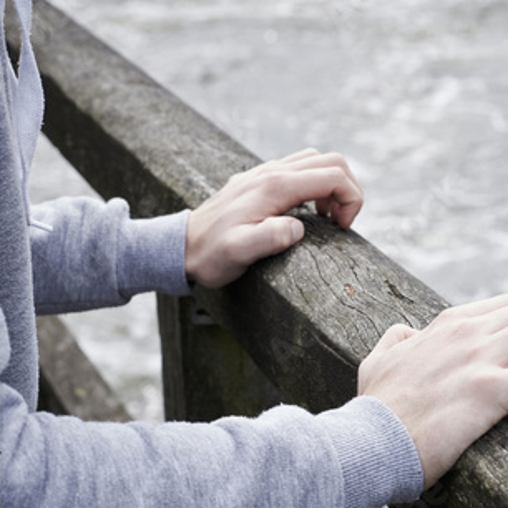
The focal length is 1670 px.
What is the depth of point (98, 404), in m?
2.19
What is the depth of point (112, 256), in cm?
151.7
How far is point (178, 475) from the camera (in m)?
1.17
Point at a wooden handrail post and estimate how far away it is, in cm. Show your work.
Pixel: (206, 367)
Edges: (158, 296), (248, 415)
Size in the image = √((248 − 158)² + (415 − 296)²) = 149 px
True size ≈ 16.1 cm
Depth = focal length × true size / size in the image = 1670 × 16.1 / 149 = 180.4 cm
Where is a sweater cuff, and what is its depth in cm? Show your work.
Pixel: (372, 457)
Edges: (352, 400), (390, 502)
Size in the image = √((390 − 352)² + (502 − 400)²) = 109 px
True size ≈ 7.9 cm
Depth = focal length × true size / size in the image = 1670 × 7.9 / 109 = 121.0 cm
